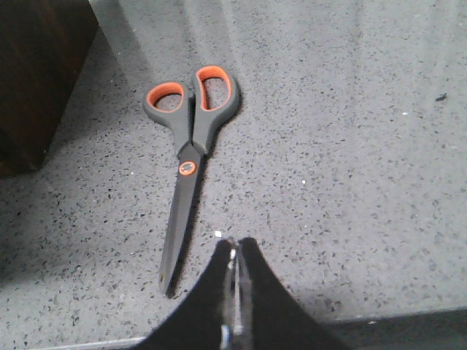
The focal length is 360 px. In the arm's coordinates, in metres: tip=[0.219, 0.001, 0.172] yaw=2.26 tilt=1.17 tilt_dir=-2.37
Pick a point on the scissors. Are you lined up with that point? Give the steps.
Scissors: pixel (193, 127)
Spot straight below the gripper: (269, 337)
Offset right in the image ≈ -0.041 m
Offset up in the image ≈ 0.150 m
Image right, in the arm's axes = (cos(yaw), sin(yaw)) = (cos(2.26), sin(2.26)) = (-0.636, 0.772)
Image up, in the arm's axes = (-sin(yaw), cos(yaw)) = (-0.772, -0.636)
Move = offset right × image right + offset up × image up = -0.041 × (-0.636, 0.772) + 0.150 × (-0.772, -0.636) = (-0.090, -0.127) m
New position = tip + move = (0.219, 0.001) + (-0.090, -0.127) = (0.129, -0.126) m
Length of the move = √((-0.090)² + (-0.127)²) = 0.156 m
Lined up (within 0.02 m)? 0.156 ≥ 0.02, so no
